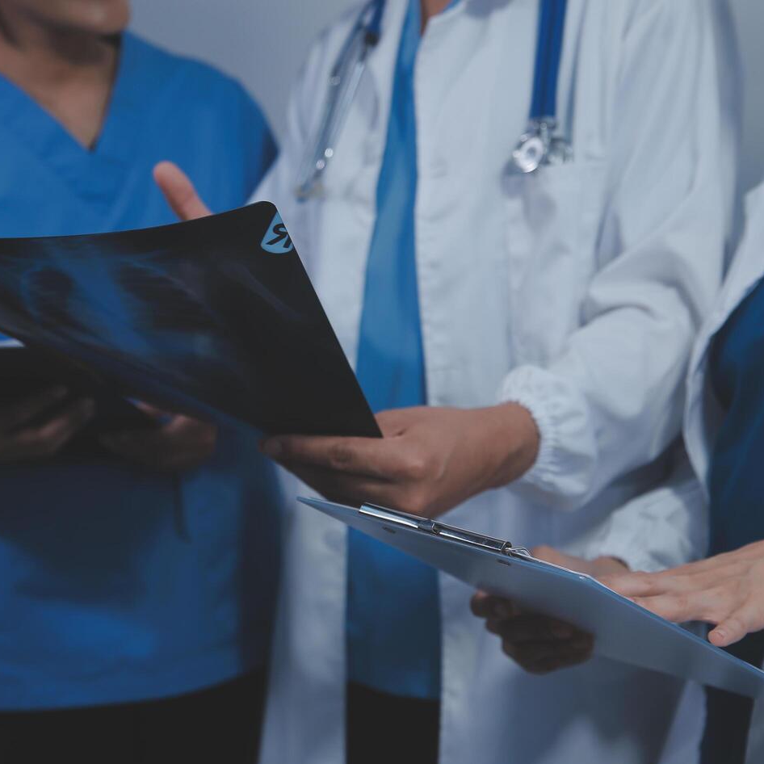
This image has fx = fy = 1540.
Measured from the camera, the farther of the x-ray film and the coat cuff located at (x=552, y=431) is the coat cuff.
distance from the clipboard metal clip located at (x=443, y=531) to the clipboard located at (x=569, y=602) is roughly 98 mm
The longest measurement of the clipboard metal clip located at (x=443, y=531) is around 103 mm.
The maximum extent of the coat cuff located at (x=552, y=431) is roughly 100 mm.
